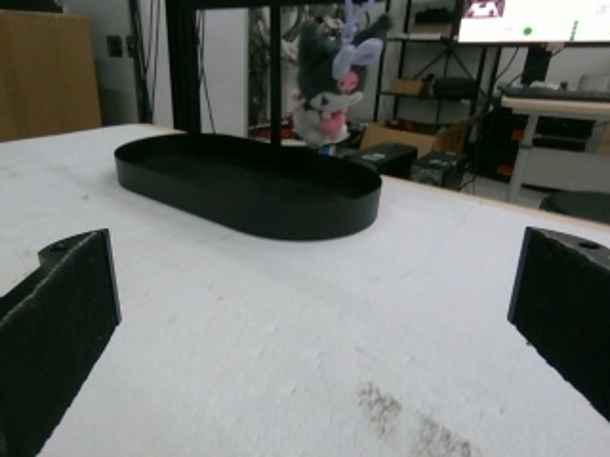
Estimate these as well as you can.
i need the depth for point column 225, row 80
Roughly is fine.

2.3 m

In this picture, how far from the camera is point column 429, row 158? Roughly is fine.

2.0 m

What's the z-distance of point column 334, row 162 from the camera? Roughly is fine.

0.4 m

Can you tell how far point column 140, row 248 is from the camera? Roughly is fine.

0.3 m

Find the distance between point column 609, row 99 and the camera. Roughly is fine.

1.4 m

